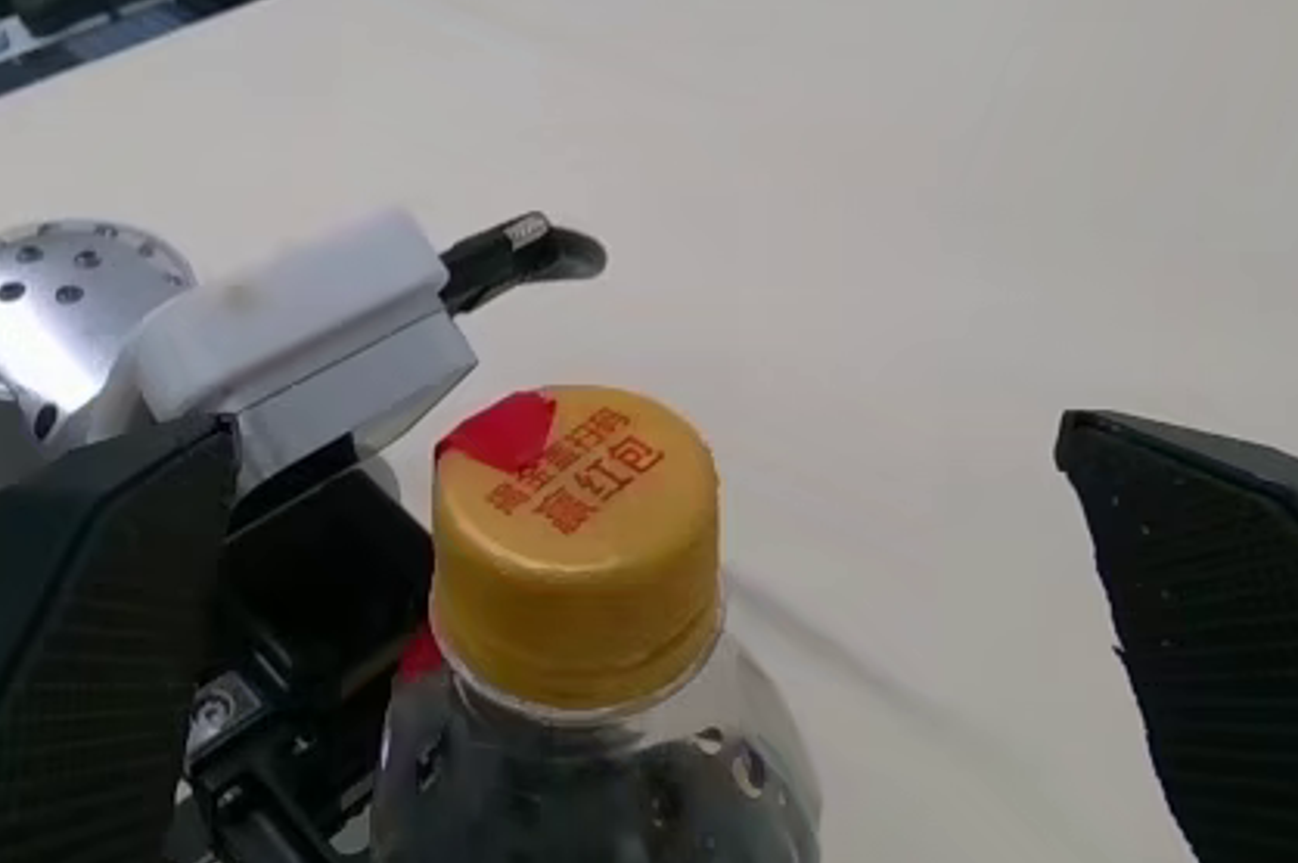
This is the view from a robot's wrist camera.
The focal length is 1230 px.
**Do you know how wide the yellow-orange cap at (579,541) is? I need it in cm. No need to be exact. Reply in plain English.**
The span of the yellow-orange cap at (579,541) from edge to edge is 3 cm.

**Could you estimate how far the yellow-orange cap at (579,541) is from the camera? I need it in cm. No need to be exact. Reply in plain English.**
The distance between the lens and the yellow-orange cap at (579,541) is 11 cm.

